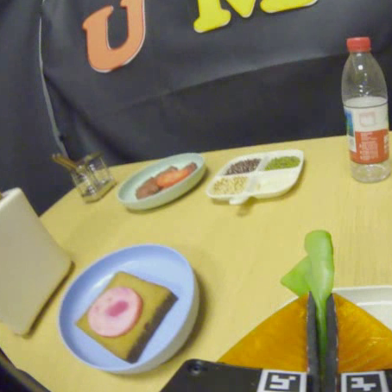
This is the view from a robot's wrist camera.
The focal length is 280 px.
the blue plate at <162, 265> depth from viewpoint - 0.35 m
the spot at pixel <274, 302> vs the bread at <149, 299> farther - The bread at <149, 299>
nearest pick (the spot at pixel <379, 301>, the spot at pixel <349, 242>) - The spot at pixel <379, 301>
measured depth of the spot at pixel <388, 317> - 0.16 m
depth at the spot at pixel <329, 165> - 0.45 m
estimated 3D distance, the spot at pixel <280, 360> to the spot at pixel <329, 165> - 0.45 m
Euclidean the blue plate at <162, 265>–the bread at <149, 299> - 0.07 m
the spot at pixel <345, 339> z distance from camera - 0.09 m
